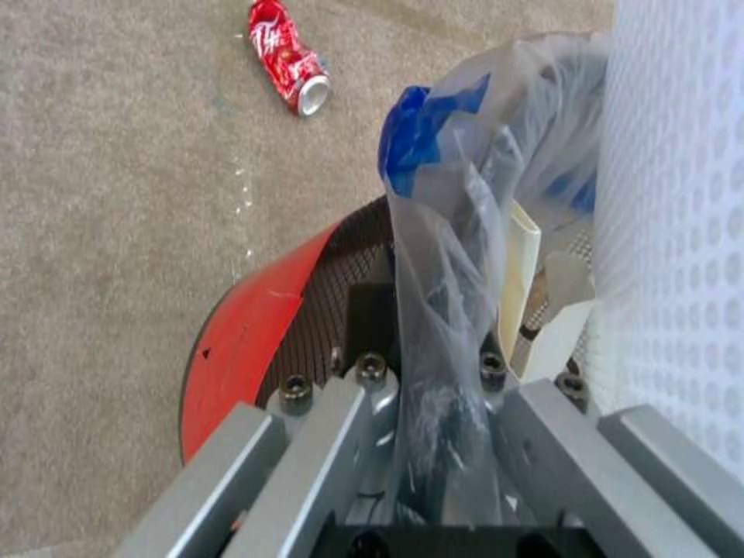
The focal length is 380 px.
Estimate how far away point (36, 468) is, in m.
0.334
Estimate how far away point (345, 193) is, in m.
0.541
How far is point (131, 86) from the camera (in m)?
0.463
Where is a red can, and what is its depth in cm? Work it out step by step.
Position in the image: (295, 68)
Edges: (266, 70), (302, 45)
Size in the image = √((302 - 266)² + (70 - 45)²) = 44 px
Real size ≈ 5.8 cm
Distance = focal length × real size / size in the image = 380 × 5.8 / 44 = 50.1 cm
